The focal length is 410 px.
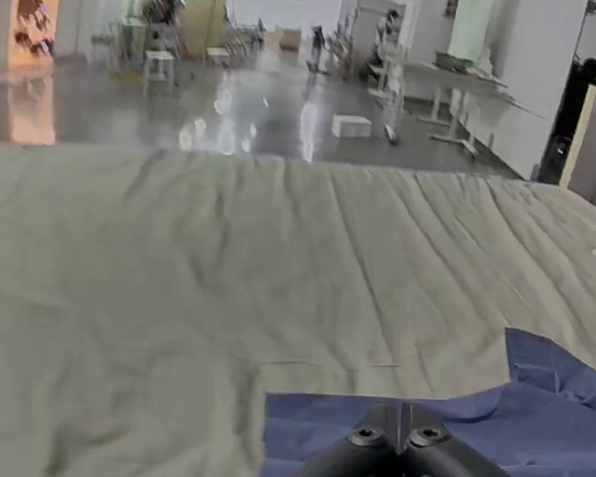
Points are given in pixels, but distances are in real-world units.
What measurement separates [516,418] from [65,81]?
6018 mm

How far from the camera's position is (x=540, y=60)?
8.673ft

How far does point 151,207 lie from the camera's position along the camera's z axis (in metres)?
0.76

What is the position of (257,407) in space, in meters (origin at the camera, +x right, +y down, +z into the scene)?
(-0.045, 0.164, 0.385)

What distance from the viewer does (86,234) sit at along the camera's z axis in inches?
25.26

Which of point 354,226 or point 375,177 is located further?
point 375,177

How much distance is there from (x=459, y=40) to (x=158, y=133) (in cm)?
323.7

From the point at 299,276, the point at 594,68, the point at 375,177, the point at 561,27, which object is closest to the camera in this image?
the point at 299,276

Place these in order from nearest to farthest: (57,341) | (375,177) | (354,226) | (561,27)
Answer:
(57,341)
(354,226)
(375,177)
(561,27)

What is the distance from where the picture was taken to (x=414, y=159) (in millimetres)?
3068

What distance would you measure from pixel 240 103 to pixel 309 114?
30.99 inches

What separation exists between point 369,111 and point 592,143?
151.17 inches

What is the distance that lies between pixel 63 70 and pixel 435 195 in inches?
256.80

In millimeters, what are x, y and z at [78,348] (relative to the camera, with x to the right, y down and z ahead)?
(-255, 122, 424)

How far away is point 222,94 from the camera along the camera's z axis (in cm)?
457.3

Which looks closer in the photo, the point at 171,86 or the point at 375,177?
the point at 375,177

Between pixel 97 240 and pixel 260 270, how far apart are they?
278 millimetres

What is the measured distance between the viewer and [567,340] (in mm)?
498

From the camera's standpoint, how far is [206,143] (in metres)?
2.95

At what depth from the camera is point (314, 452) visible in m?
0.33

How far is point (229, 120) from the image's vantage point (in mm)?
3621

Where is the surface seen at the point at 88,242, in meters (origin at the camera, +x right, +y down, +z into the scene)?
(-0.342, 0.007, 0.623)

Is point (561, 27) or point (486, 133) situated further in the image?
point (486, 133)
